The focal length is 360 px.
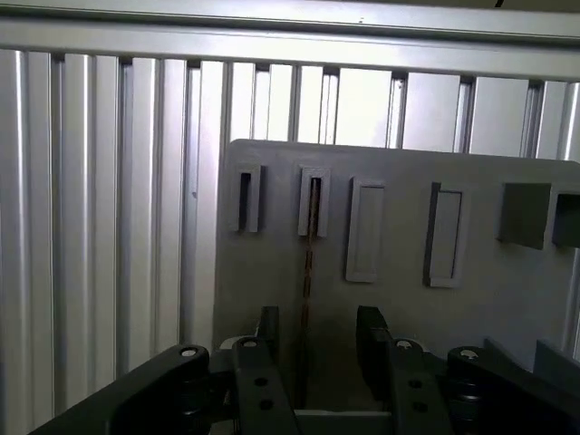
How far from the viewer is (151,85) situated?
0.21 metres

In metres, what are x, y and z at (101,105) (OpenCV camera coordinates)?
(-0.111, -0.068, 0.207)

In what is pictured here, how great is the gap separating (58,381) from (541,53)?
0.35m

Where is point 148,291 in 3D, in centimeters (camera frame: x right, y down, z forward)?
(-8.7, 4.3, 21.9)

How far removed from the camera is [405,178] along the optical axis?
20.0 centimetres

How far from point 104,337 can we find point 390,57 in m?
0.24

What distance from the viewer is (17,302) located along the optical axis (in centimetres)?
22.0

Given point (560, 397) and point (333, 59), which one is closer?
point (560, 397)

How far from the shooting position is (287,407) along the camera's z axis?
0.08 m

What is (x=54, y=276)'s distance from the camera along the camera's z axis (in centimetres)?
21.9

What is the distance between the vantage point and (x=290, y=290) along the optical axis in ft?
0.68

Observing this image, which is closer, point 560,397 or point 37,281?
point 560,397

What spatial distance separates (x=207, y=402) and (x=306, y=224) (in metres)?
0.11

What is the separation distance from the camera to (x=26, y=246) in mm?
217

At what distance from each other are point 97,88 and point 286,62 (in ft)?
0.36

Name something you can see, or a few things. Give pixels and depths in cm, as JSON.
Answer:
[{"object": "grey holder plate", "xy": [399, 309], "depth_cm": 20.9}]

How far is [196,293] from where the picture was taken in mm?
218

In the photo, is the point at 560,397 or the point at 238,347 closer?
the point at 560,397
